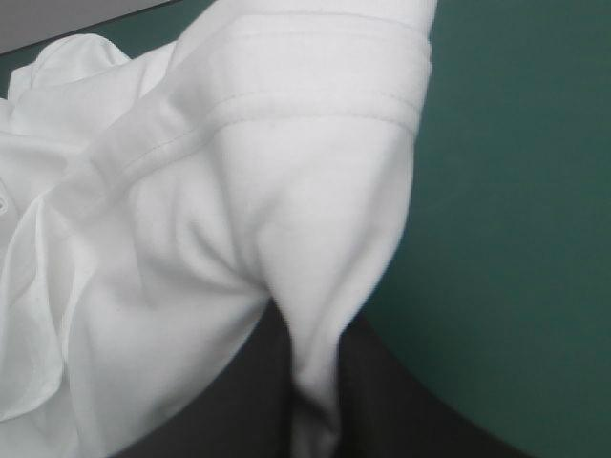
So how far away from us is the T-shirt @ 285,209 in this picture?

10.9 cm

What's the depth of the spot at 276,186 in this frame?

11.1 cm

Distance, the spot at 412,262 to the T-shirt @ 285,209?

14.1 cm

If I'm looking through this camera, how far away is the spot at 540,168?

23.2 cm

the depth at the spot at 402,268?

23.4 cm

